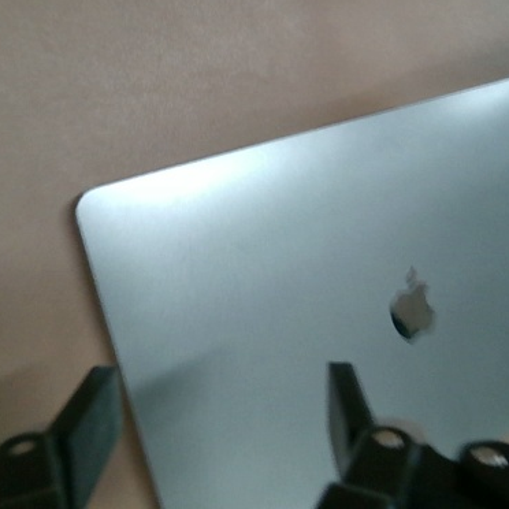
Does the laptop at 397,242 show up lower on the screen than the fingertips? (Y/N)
N
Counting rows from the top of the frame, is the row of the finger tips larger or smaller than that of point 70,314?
larger
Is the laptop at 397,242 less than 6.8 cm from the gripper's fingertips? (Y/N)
N
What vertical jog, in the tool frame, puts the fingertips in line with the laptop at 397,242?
2.1 cm up
